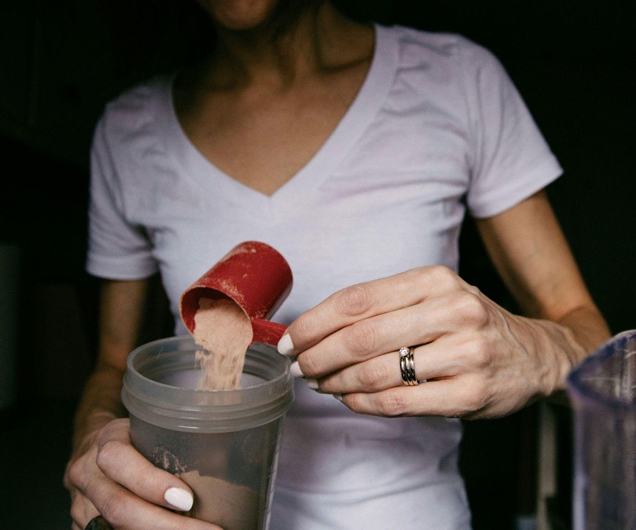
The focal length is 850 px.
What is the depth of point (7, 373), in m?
0.88
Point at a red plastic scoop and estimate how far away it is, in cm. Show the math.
Location: (244, 287)
Edge pixels: (182, 296), (292, 280)
Apparent span = sqrt((292 - 182)^2 + (296 - 280)^2) = 111 px
True span ≈ 7.1 cm
Depth = focal length * true span / apparent span = 850 * 7.1 / 111 = 54.4 cm
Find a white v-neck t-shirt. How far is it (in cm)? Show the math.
Location: (333, 244)
Edge pixels: (336, 525), (379, 25)
Apparent span = sqrt((379 - 336)^2 + (525 - 25)^2) = 502 px
True span ≈ 39.9 cm
Depth = focal length * true span / apparent span = 850 * 39.9 / 502 = 67.6 cm
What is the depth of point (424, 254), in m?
0.66
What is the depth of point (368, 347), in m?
0.49
